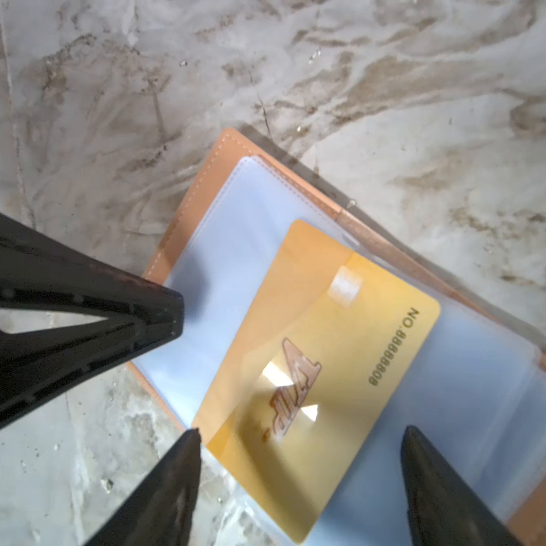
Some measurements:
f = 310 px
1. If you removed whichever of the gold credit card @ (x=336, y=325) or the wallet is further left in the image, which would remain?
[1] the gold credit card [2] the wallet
2
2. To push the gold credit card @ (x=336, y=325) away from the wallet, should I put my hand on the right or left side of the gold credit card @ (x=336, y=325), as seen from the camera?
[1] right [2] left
1
